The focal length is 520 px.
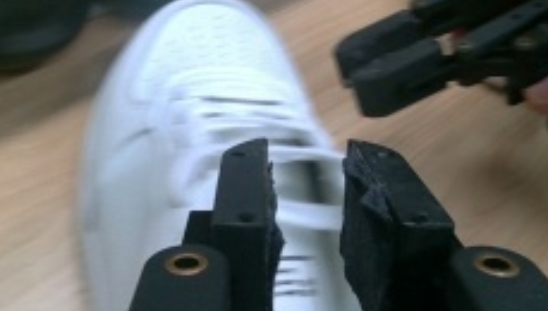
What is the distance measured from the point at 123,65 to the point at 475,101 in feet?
0.821

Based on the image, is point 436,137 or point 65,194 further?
point 436,137

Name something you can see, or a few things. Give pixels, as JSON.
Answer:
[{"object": "blurred laces", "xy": [309, 216]}]

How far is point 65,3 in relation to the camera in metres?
0.252

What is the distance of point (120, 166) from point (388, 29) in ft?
0.436

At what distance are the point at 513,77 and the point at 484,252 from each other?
16.3 cm

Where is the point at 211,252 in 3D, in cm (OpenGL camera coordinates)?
(-0.9, -1.4, -7.5)

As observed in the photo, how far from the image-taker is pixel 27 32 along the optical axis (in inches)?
9.16

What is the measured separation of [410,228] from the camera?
79mm

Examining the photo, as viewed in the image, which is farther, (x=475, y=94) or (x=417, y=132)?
(x=475, y=94)

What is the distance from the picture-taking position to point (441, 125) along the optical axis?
341 mm

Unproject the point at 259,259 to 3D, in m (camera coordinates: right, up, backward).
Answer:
(-0.002, -0.016, -0.079)

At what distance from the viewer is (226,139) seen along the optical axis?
0.184 m

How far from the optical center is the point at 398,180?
0.094 m

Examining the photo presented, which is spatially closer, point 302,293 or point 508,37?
point 302,293

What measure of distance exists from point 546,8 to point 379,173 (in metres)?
0.157

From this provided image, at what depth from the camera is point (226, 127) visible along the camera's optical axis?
188mm

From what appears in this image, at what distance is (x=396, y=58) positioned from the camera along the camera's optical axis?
222 millimetres
